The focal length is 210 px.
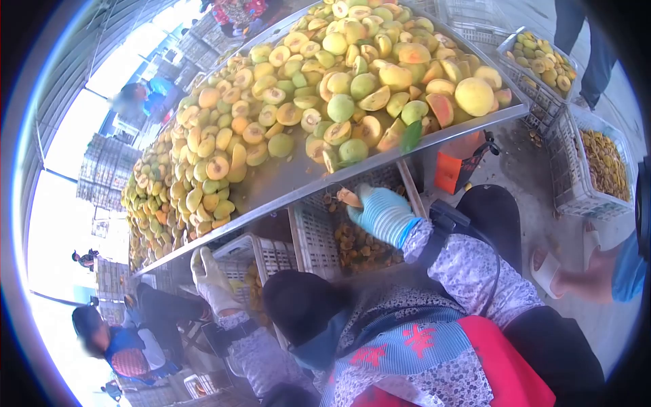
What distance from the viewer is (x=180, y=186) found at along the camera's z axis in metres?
0.57

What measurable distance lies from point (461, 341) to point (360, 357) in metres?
0.13

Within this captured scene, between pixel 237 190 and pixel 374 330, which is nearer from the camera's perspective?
pixel 374 330

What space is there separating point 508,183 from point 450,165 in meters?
0.36

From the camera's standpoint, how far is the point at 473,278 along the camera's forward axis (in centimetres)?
22.7

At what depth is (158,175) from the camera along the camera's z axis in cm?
69.9

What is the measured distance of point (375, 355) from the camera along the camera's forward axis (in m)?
0.22

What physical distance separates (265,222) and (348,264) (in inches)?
25.41

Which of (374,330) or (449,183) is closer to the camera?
(374,330)

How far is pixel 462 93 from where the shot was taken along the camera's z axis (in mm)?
275

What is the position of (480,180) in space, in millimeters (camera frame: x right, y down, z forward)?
(553, -112, 650)

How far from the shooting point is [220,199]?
519 mm

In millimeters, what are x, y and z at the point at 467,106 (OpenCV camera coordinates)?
(235, -185, 282)

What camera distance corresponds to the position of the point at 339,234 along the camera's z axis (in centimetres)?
82.2

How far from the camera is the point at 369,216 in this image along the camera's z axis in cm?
33.5

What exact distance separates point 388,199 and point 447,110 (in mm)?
194

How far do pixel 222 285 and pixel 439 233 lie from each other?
38.1cm

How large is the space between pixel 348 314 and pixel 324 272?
288 mm

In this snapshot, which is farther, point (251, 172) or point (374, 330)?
point (251, 172)

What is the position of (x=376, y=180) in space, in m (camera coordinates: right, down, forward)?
(0.165, -0.119, 0.812)

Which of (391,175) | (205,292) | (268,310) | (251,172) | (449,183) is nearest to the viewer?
(205,292)

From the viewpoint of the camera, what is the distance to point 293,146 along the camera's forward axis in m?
0.49

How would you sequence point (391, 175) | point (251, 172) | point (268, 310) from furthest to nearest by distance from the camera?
point (391, 175), point (251, 172), point (268, 310)
